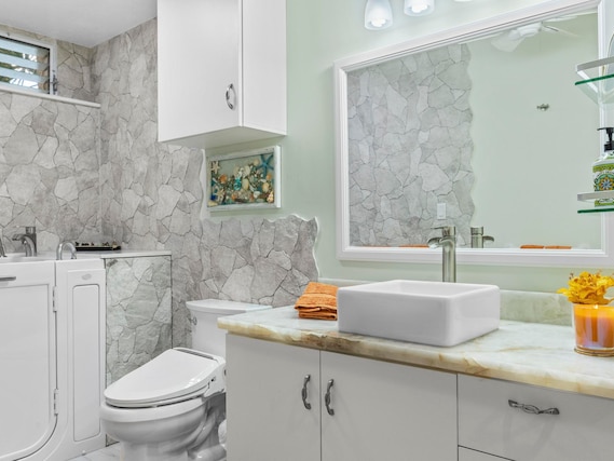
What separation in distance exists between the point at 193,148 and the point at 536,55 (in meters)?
1.79

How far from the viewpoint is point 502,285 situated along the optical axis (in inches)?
68.2

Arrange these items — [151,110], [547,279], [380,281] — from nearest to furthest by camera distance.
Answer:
[547,279] < [380,281] < [151,110]

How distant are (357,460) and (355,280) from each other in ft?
2.67

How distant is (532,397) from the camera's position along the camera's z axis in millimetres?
1139

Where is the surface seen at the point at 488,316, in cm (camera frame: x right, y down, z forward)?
(53, 25, 150)

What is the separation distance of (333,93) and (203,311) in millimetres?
1188

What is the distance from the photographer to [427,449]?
50.5 inches

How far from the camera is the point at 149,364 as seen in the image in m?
2.29

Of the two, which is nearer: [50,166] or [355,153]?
[355,153]

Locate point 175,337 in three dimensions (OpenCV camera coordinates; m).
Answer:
(-0.76, 0.62, 2.94)

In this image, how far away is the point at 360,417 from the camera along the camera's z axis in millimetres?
1425

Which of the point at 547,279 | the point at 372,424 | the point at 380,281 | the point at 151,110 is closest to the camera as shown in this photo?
the point at 372,424

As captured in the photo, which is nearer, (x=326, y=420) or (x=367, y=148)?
(x=326, y=420)

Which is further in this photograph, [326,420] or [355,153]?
[355,153]

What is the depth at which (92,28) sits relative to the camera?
3.24m

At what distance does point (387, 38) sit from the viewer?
2.02m

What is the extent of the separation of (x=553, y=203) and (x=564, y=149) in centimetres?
17

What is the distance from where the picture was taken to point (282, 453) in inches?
63.9

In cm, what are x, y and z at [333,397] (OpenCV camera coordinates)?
(8, 49, 149)

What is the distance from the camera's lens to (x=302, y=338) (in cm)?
155

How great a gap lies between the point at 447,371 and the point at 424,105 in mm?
1061

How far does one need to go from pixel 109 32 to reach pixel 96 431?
2.43 meters
